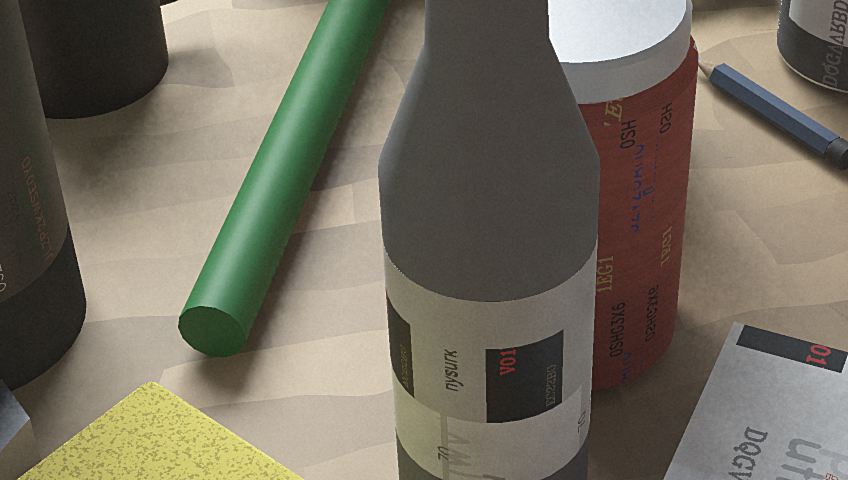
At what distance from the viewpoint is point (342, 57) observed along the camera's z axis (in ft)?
2.264

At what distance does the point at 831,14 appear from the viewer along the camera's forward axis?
672 millimetres

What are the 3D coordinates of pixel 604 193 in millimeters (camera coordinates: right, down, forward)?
(55, -14, 505)

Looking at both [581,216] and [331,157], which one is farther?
[331,157]

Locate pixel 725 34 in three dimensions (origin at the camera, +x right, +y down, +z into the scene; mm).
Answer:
(135, -92, 734)

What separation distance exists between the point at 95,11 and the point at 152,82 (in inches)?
2.02

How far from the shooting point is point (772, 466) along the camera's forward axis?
0.499 m

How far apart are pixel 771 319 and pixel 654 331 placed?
5.9cm

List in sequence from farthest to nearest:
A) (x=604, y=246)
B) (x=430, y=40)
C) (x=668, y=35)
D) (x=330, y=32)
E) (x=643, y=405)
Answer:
1. (x=330, y=32)
2. (x=643, y=405)
3. (x=604, y=246)
4. (x=668, y=35)
5. (x=430, y=40)

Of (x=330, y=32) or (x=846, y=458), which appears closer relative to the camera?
(x=846, y=458)

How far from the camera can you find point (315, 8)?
2.502 ft

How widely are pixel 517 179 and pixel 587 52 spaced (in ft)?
0.265

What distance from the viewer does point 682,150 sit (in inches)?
20.38

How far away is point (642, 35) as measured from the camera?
0.489 m

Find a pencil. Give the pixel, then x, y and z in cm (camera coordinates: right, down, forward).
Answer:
(777, 112), at (14.5, -5.2, 67.3)

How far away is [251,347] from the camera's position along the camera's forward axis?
0.592m

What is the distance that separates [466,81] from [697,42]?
344mm

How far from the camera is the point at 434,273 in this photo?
17.14 inches
